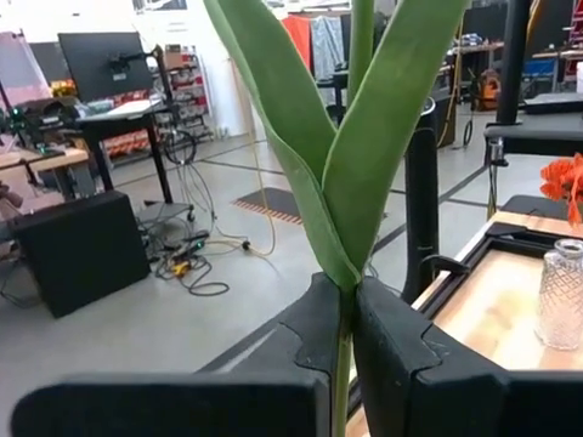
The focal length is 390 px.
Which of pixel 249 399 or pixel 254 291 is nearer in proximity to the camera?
pixel 249 399

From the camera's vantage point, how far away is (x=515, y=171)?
337.1cm

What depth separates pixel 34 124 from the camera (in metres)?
2.610

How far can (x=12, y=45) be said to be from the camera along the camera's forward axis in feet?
10.658

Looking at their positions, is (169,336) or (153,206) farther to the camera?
(153,206)

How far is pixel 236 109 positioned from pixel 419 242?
16.647ft

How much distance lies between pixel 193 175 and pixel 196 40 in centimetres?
262.3

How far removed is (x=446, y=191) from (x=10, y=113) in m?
3.196

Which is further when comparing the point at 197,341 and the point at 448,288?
the point at 197,341

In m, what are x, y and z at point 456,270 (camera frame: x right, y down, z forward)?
(0.269, 0.084, 0.627)

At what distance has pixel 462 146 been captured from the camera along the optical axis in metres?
4.320

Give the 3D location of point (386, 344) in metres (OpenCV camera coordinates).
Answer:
(0.017, 0.022, 0.068)

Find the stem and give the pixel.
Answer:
(341, 352)

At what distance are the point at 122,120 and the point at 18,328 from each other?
1549mm

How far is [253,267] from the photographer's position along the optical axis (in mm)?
2536

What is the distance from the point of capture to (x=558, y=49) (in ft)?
17.690

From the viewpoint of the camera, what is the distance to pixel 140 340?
2011 millimetres

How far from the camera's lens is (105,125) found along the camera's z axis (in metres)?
2.933
